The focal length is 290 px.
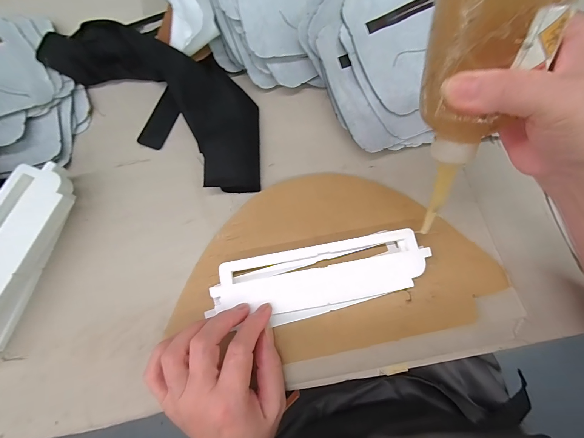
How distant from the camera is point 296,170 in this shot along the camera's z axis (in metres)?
0.297

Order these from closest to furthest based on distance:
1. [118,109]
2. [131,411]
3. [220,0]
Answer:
[131,411] < [220,0] < [118,109]

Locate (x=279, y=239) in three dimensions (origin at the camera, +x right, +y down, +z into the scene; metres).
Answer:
(-0.012, 0.020, 0.274)

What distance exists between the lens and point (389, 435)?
0.215 metres

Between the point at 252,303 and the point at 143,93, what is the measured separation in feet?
0.841

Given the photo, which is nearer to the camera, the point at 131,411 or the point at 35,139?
the point at 131,411

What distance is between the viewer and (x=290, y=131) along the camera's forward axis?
30.9 cm

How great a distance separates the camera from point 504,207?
0.274 meters

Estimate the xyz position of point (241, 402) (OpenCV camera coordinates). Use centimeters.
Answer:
(-3.6, 12.9, 20.4)

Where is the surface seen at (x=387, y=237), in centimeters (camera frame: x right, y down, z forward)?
(8.8, 1.7, 26.5)

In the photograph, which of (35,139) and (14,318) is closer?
(14,318)

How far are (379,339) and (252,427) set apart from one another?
0.400 ft

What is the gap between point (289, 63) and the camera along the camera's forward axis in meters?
0.303

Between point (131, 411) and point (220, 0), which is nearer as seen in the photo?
point (131, 411)

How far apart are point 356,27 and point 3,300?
0.399 metres

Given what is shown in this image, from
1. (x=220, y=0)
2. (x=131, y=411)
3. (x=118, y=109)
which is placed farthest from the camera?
(x=118, y=109)

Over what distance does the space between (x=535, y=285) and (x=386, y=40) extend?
26.6cm

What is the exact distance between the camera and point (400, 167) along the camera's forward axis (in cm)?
29.2

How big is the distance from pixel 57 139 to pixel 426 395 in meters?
0.496

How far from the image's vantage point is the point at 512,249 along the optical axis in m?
0.263

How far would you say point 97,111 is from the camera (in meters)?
0.316

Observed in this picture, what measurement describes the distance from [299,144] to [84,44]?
9.53 inches

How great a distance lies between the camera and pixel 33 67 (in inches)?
11.69
